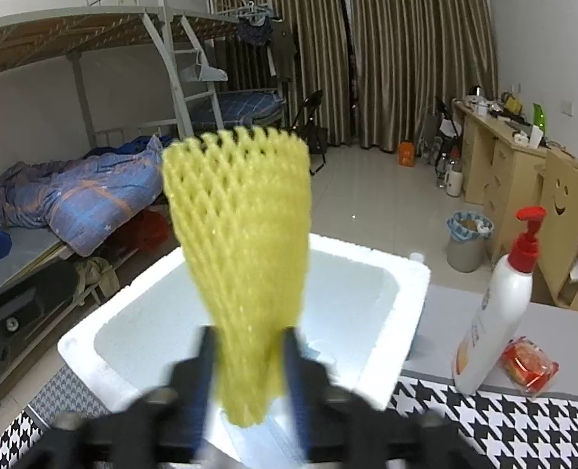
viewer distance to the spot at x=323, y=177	284 centimeters
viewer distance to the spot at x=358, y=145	374 centimeters
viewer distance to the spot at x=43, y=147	170 centimeters
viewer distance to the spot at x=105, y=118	222 centimeters
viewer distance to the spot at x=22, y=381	94 centimeters
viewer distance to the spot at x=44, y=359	107 centimeters
